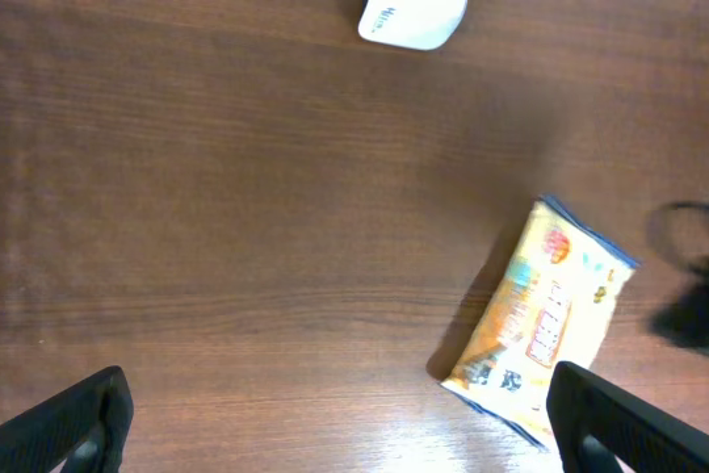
* **tool tip to the snack packet at 544,323:** 15.6 inches
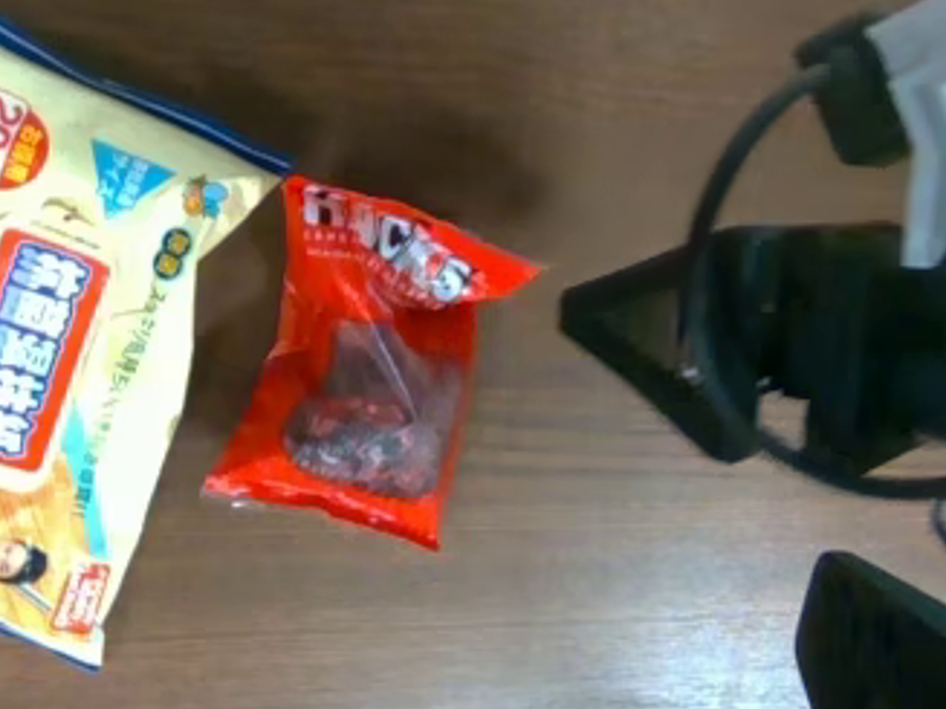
* **tool tip to the red crinkly plastic snack packet at 348,438:** 10.5 inches
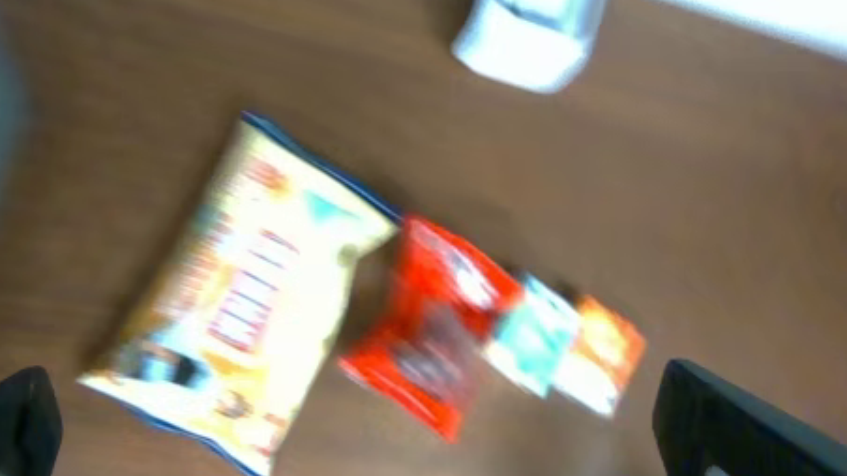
* **tool tip to the red crinkly plastic snack packet at 416,360:** 13.9 inches
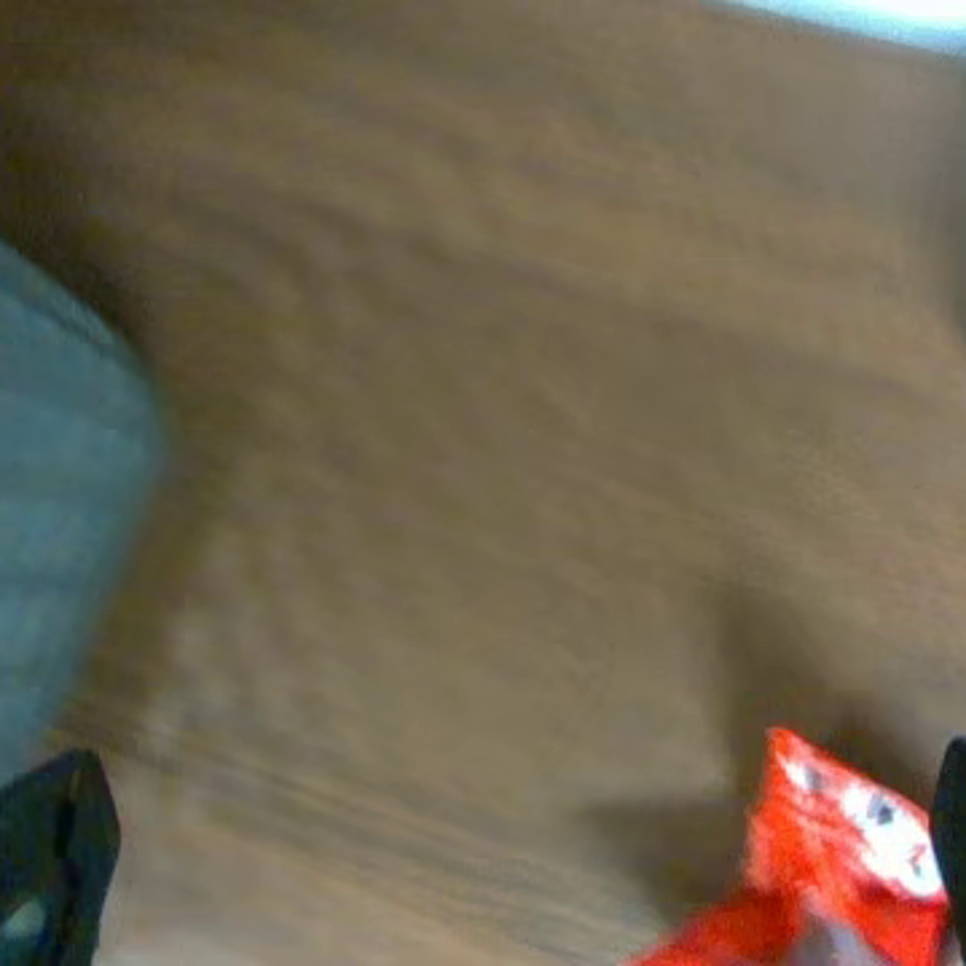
* **tool tip to the red crinkly plastic snack packet at 841,873:** 10.8 inches
